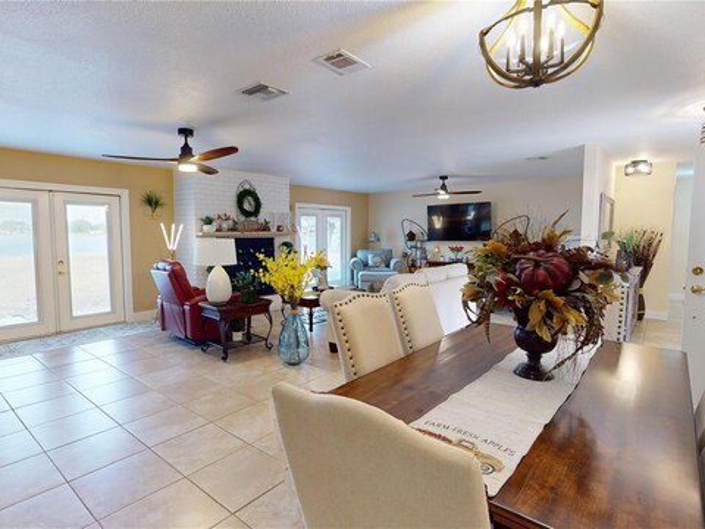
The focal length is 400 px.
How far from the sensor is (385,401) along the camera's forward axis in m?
1.41

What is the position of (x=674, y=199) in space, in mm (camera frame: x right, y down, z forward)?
(4852, -989, 6418)

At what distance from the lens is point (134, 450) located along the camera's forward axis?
7.96 ft

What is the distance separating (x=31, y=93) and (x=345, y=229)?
7.35 metres

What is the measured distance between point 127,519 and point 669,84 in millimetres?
4132

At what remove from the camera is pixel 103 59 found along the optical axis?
7.48 ft

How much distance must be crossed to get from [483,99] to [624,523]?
294 cm

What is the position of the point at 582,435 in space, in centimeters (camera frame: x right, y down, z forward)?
(65, 49, 120)

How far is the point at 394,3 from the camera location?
181cm

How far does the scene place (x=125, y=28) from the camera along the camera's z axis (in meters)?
1.95

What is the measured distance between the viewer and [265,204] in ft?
22.8

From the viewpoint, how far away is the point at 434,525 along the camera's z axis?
0.69 meters

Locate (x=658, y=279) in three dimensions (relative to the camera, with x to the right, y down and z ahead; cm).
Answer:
(453, 23, 630)

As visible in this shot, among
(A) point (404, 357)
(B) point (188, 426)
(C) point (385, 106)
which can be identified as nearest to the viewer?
(A) point (404, 357)

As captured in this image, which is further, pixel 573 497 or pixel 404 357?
pixel 404 357

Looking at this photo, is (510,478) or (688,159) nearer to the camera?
(510,478)

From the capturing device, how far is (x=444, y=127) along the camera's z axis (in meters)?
3.92

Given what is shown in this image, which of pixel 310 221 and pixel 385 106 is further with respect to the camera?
pixel 310 221

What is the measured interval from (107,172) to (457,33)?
5154 millimetres

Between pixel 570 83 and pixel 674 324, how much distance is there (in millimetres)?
4866

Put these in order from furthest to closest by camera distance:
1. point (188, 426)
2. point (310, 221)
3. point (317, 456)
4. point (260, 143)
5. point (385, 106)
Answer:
point (310, 221), point (260, 143), point (385, 106), point (188, 426), point (317, 456)

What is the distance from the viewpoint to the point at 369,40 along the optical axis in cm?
214

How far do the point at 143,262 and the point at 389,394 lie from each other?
18.0 ft
